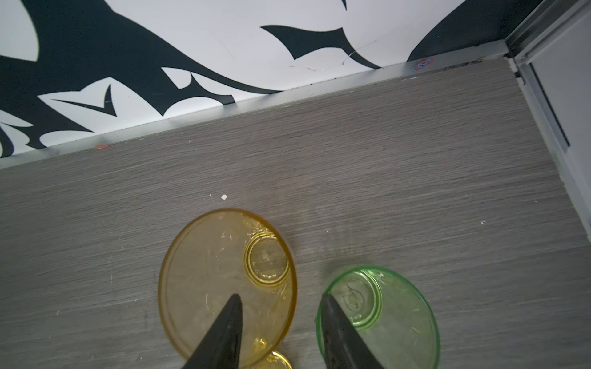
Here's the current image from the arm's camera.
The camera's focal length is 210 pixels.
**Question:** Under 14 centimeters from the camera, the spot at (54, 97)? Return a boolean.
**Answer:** False

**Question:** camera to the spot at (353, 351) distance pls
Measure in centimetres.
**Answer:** 6.1

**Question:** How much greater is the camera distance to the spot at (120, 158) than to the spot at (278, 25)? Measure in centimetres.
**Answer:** 9.5

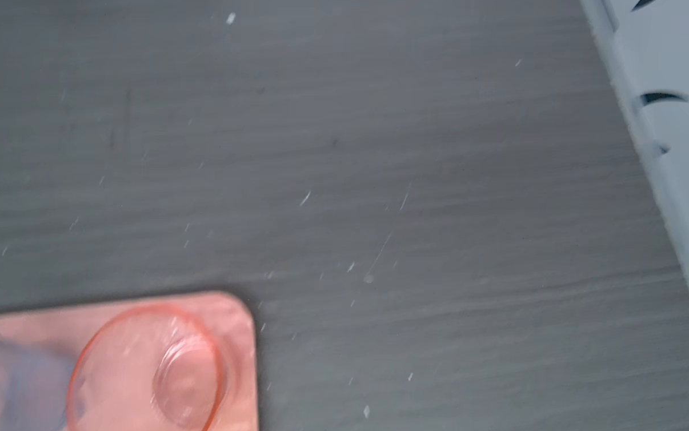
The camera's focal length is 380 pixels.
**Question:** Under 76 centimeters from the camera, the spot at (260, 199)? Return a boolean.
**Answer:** True

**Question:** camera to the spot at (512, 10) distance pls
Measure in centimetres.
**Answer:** 42.9

